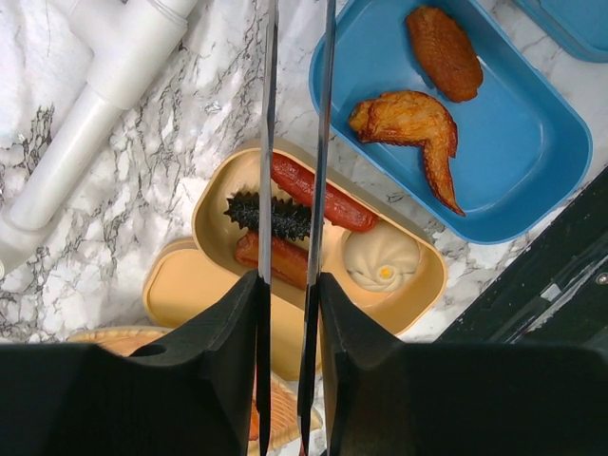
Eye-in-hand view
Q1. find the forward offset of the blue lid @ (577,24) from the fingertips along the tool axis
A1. 16.9 centimeters

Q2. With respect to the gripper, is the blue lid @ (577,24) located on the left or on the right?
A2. right

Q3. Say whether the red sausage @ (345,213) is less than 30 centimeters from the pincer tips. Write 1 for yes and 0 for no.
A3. 1

